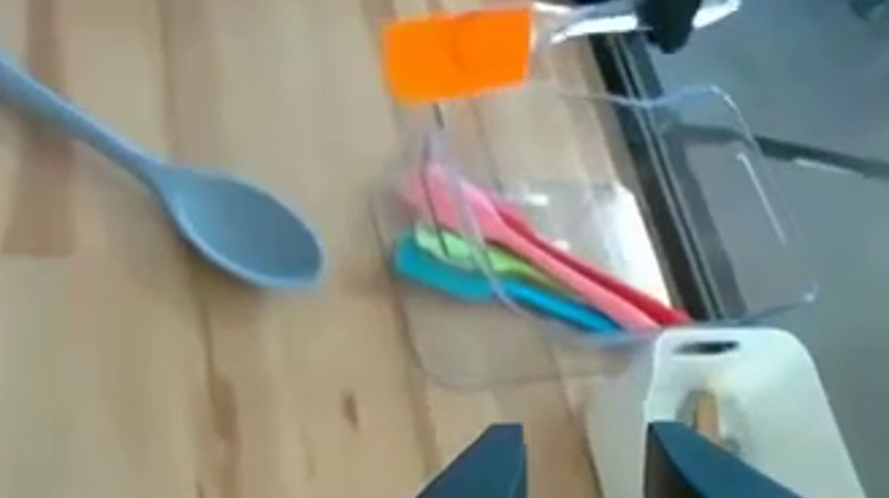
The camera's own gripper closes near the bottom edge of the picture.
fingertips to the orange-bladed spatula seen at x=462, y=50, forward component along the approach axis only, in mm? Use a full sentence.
In the pointing direction, the distance still to close between the jaws and the orange-bladed spatula seen at x=462, y=50 is 228 mm.
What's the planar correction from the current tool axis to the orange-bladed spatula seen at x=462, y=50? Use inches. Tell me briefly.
Shift 1.2 in left and 1.4 in up.
